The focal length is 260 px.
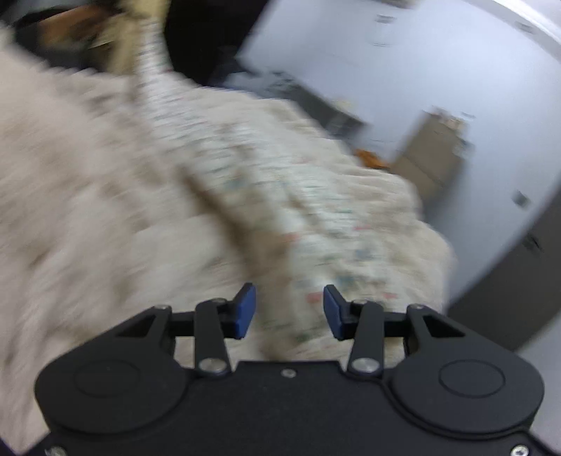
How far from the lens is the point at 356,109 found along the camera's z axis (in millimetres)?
2080

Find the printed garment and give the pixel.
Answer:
(309, 225)

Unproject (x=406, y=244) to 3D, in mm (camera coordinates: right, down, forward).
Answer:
(344, 41, 710)

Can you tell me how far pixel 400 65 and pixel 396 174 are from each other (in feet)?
3.566

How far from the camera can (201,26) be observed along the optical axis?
150.4 cm

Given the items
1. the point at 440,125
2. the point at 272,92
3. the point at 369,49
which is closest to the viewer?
the point at 440,125

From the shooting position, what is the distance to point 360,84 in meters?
2.017

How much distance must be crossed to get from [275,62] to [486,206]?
2.411 meters

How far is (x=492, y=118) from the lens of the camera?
1.344 m

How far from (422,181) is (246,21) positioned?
1.988 meters

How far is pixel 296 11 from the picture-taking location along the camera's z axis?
1.944m

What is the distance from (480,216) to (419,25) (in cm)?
172.6

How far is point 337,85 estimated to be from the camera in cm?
215.6

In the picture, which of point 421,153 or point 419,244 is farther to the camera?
point 421,153

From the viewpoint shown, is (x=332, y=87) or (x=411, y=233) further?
(x=332, y=87)

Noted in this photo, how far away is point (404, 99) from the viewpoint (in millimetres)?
1798

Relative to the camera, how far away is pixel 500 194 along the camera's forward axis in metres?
1.389

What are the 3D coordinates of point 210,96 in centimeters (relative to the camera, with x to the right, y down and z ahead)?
(-35.5, -60.8, 102.8)
